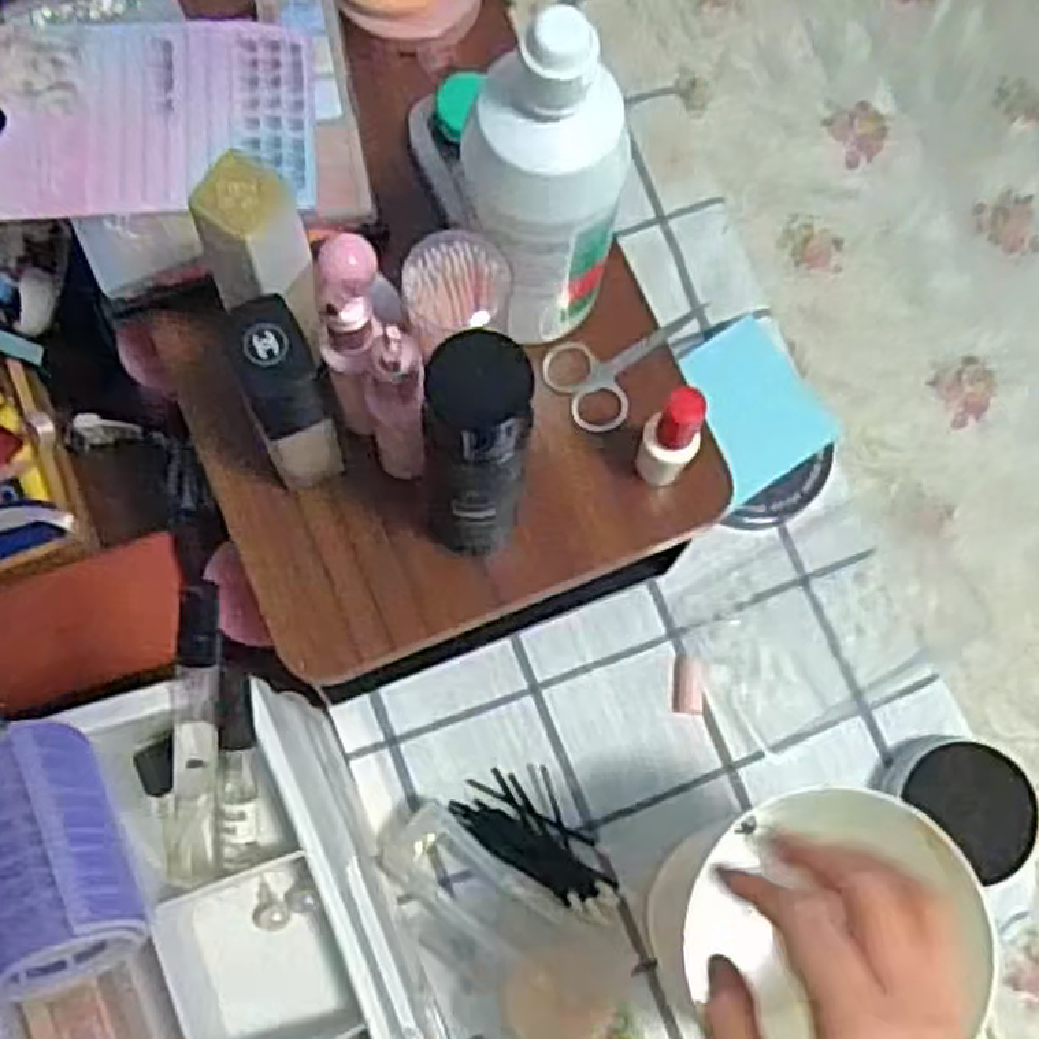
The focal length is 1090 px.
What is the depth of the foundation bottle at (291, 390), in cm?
44.4
